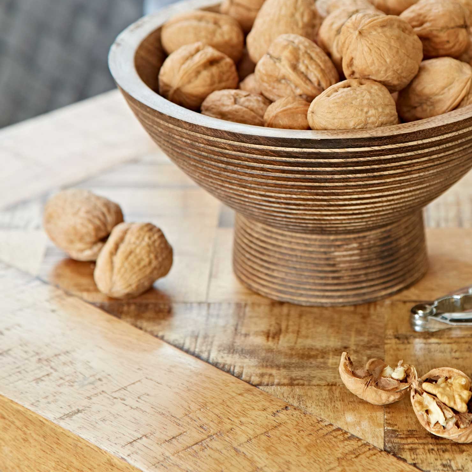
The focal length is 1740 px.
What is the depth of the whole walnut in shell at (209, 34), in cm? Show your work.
Endpoints: (161, 30), (244, 40)
Physical span ≈ 3.7 cm
Span in the image = sqrt((244 - 161)^2 + (40 - 30)^2) = 84 px
Distance from the camera = focal length * physical span / span in the image = 1740 * 3.7 / 84 = 76.6 cm
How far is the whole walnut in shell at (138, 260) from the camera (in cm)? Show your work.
Endpoints: (96, 261), (172, 261)
Physical span ≈ 3.3 cm
Span in the image = 172 - 96 = 76 px
Distance from the camera = focal length * physical span / span in the image = 1740 * 3.3 / 76 = 75.6 cm
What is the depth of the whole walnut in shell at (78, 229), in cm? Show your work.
Endpoints: (48, 199), (105, 240)
Physical span ≈ 3.2 cm
Span in the image = sqrt((105 - 48)^2 + (240 - 199)^2) = 70 px
Distance from the camera = focal length * physical span / span in the image = 1740 * 3.2 / 70 = 79.5 cm
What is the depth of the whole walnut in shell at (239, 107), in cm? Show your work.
Endpoints: (205, 98), (265, 112)
Physical span ≈ 2.6 cm
Span in the image = sqrt((265 - 205)^2 + (112 - 98)^2) = 62 px
Distance from the camera = focal length * physical span / span in the image = 1740 * 2.6 / 62 = 73.0 cm
